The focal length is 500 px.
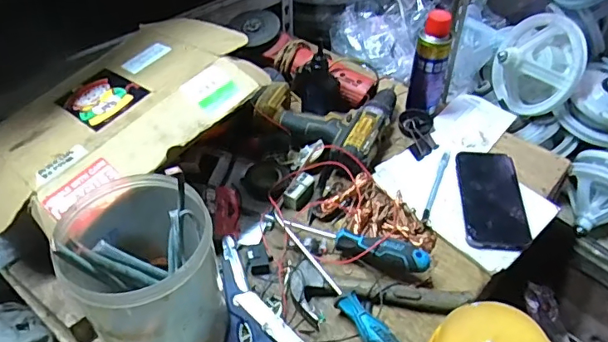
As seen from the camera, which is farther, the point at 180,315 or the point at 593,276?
the point at 593,276

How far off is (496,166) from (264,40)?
1.405 ft

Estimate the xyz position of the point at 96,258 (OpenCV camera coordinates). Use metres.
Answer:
(-0.187, 0.079, 0.452)

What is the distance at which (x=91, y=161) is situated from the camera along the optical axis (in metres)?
0.53

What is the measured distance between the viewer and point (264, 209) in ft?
2.20

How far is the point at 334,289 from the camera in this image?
1.890ft

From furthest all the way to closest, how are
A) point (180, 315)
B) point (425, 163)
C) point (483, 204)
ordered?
point (425, 163) > point (483, 204) > point (180, 315)

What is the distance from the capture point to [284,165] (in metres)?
0.73

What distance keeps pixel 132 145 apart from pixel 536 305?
64.4cm

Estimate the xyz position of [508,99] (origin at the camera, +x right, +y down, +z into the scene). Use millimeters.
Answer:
(365, -128, 891)

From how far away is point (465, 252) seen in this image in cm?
62.3

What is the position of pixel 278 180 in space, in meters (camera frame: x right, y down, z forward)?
(-0.035, 0.013, 0.698)

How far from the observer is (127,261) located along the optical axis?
0.47 meters

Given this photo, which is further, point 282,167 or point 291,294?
point 282,167

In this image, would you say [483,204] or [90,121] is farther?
[483,204]

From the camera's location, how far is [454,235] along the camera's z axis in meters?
0.64

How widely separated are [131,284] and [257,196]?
0.24 metres

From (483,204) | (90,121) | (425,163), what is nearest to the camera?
(90,121)

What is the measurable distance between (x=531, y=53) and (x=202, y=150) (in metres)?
0.55

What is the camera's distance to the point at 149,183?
495 millimetres

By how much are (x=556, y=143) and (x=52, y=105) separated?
78.2cm

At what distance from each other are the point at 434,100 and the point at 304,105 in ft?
0.68

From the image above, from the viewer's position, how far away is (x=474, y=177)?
694 mm
